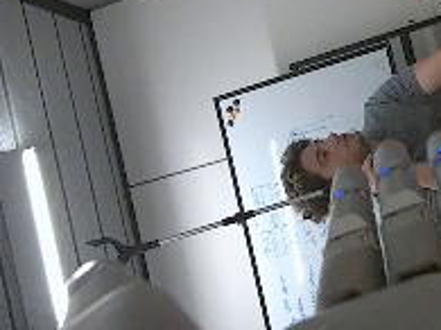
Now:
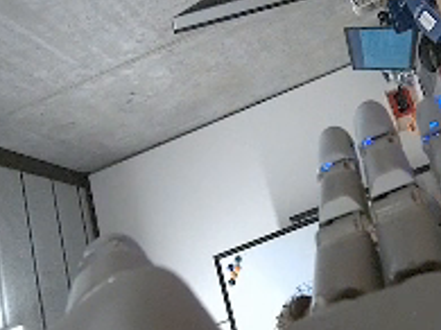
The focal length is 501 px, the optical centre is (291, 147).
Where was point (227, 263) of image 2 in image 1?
[226, 105]
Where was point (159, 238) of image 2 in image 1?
[160, 79]
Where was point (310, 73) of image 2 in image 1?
out of view
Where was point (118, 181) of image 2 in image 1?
[120, 20]
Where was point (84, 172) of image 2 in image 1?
[86, 9]
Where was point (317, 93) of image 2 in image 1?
out of view
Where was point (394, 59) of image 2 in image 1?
out of view
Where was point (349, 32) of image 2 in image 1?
out of view
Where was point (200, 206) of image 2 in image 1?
[201, 50]
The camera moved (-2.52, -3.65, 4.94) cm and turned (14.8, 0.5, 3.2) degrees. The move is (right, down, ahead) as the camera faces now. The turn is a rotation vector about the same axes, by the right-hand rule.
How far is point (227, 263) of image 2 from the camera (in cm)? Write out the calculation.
In image 1: (226, 105)
Lens distortion: small, but non-square pixels can throw off triangulation
Depth by eye ≈ 216.0 cm
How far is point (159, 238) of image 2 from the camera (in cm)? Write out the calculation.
In image 1: (160, 79)
Lens distortion: small, but non-square pixels can throw off triangulation
Depth by eye ≈ 252.8 cm
